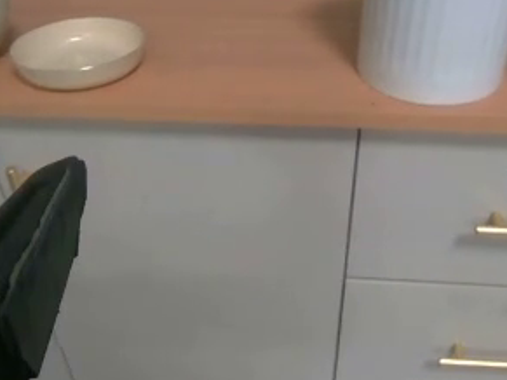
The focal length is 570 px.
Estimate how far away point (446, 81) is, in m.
0.449
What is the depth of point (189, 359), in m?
0.706
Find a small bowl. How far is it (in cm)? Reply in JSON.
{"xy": [63, 44], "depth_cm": 55.8}
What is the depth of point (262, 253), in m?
0.578
